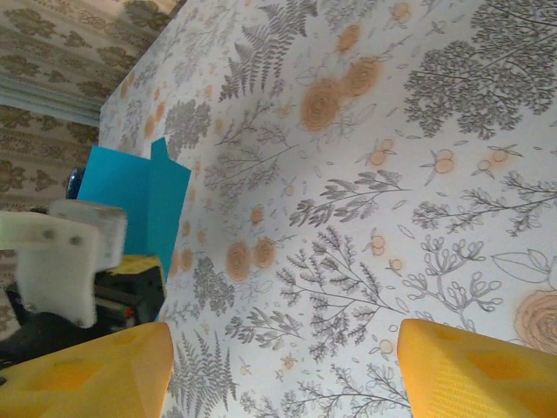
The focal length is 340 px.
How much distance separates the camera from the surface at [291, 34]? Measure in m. Depth: 0.326 m.
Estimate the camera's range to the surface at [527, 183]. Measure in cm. 17.8 cm, roughly.
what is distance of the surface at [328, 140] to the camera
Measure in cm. Looks like 27.9 cm.
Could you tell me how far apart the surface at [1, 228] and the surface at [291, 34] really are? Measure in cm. Best guess: 28.1 cm.
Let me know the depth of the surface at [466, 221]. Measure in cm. Roughly 19.7 cm.
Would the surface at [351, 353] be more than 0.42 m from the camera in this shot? no
